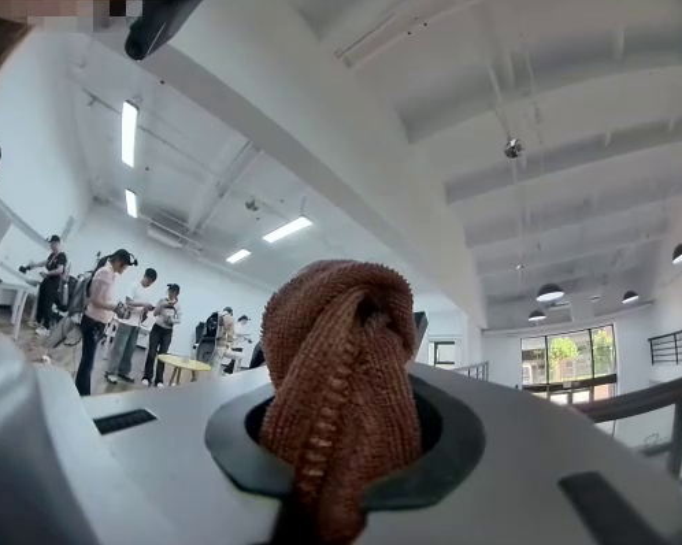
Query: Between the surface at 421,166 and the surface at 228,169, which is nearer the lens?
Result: The surface at 421,166 is nearer.
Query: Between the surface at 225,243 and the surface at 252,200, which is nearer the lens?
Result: The surface at 252,200 is nearer.
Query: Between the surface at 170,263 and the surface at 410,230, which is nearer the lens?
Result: The surface at 410,230 is nearer.
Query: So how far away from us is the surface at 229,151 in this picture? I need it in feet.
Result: That's 9.3 feet.
